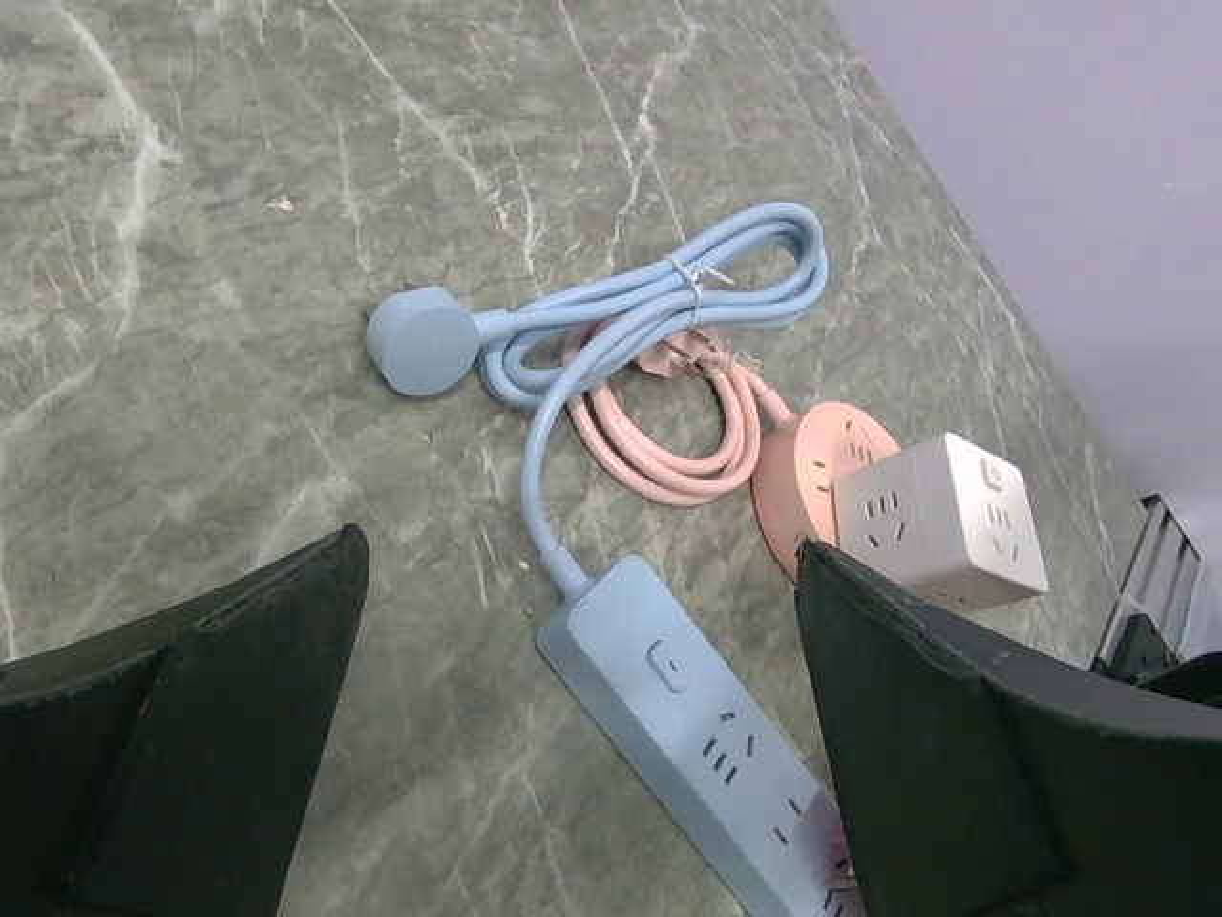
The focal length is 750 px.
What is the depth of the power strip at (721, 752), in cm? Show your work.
Real size ~ 4.9 cm
Edge pixels: (659, 802), (767, 716)
Size in pixels = sqrt((767 - 659)**2 + (802 - 716)**2) = 138 px
Depth = focal length * real size / size in pixels = 750 * 4.9 / 138 = 26.6 cm
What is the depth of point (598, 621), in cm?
24.7
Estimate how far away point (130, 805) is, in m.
0.08
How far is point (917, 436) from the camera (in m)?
0.47
